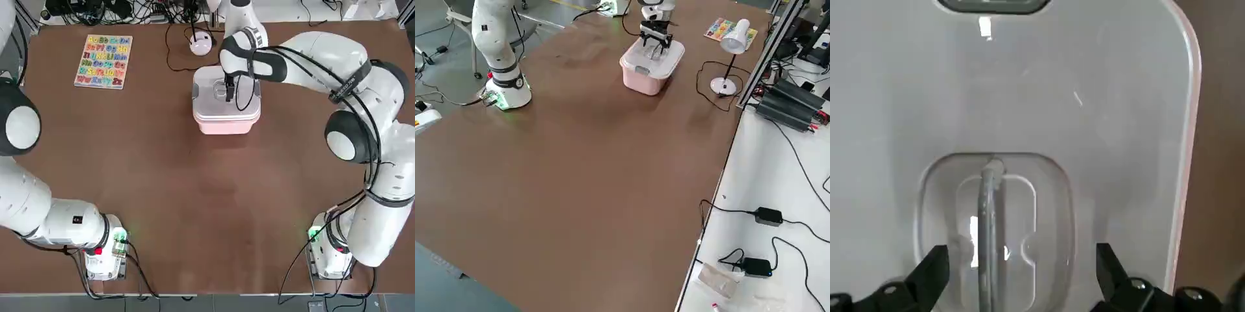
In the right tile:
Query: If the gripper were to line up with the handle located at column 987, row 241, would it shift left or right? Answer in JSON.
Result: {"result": "left"}
